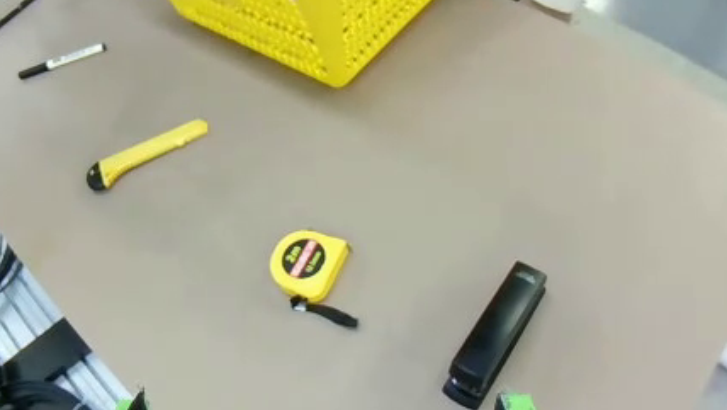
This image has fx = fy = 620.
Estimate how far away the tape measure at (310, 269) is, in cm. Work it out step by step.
Physical size ≈ 7.5 cm
Edge pixels: (306, 230), (316, 314)
Size in pixels = √((316 − 306)² + (314 − 230)²) = 85 px
Depth = focal length × physical size ÷ size in pixels = 620 × 7.5 ÷ 85 = 54.7 cm
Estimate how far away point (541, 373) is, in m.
0.459
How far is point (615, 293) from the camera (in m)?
0.478
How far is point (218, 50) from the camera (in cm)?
72.5
